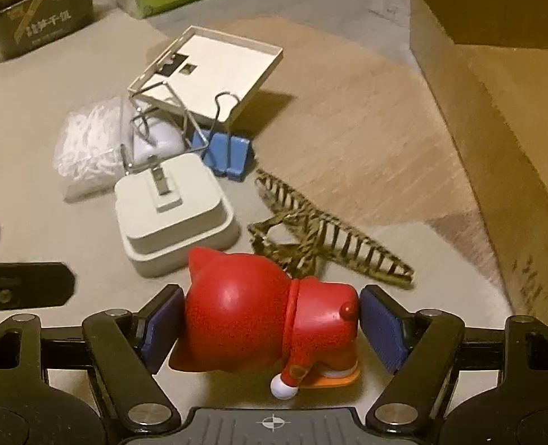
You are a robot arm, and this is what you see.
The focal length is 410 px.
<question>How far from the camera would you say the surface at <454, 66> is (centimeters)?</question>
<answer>24.4cm.</answer>
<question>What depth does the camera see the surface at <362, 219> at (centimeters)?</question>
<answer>23.8cm.</answer>
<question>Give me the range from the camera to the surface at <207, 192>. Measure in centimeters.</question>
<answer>22.4cm.</answer>
